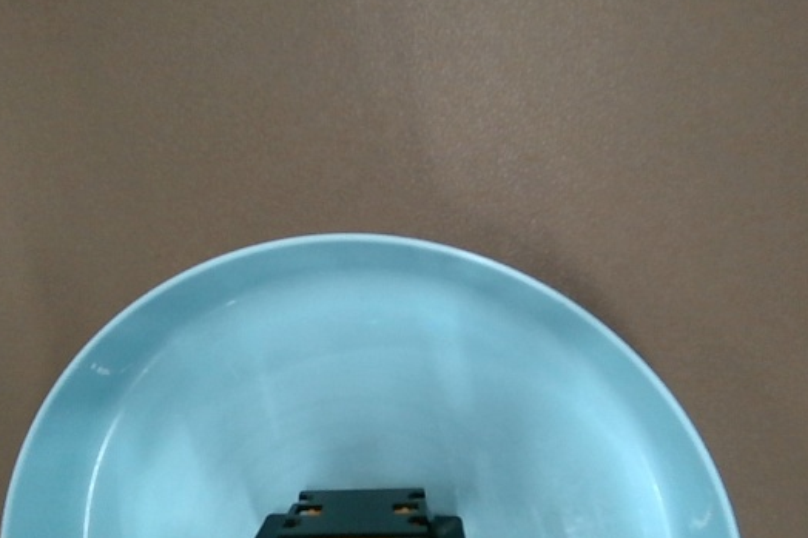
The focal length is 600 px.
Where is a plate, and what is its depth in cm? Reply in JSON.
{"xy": [321, 361], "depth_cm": 16.0}
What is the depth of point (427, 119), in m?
0.15
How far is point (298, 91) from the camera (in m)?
0.15
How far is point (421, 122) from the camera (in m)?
0.15
